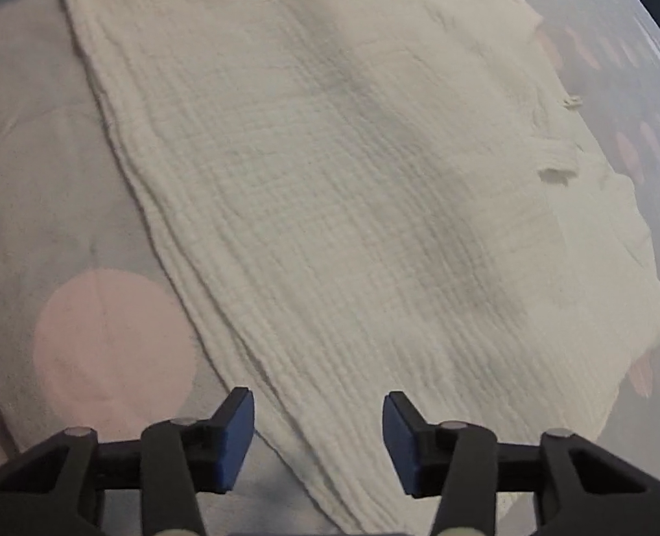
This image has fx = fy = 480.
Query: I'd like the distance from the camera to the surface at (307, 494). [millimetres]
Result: 203 mm
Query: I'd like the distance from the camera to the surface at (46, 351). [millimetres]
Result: 174 mm
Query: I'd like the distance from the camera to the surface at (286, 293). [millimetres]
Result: 229 mm
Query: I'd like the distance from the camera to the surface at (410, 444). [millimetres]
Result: 98 mm
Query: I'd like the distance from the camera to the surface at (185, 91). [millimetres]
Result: 239 mm
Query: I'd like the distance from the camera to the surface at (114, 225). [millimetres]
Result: 203 mm
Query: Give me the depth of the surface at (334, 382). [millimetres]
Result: 225 mm
